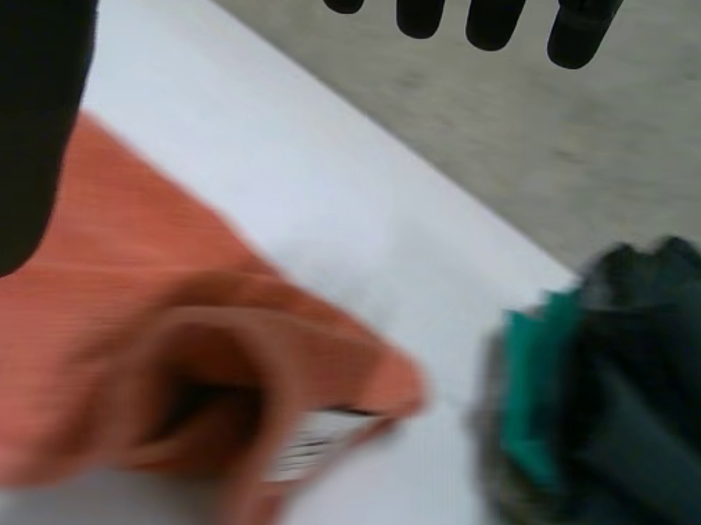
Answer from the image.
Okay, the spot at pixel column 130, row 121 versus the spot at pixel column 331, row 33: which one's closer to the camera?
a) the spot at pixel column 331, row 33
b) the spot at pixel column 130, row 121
b) the spot at pixel column 130, row 121

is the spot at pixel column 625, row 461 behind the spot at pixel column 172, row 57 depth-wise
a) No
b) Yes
a) No

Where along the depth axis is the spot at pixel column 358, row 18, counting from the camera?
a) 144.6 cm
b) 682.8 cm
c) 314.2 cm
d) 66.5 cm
d) 66.5 cm

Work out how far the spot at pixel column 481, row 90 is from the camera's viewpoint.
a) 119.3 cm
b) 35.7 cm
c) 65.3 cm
c) 65.3 cm

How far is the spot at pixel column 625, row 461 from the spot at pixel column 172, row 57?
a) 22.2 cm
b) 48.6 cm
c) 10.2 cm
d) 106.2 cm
b) 48.6 cm

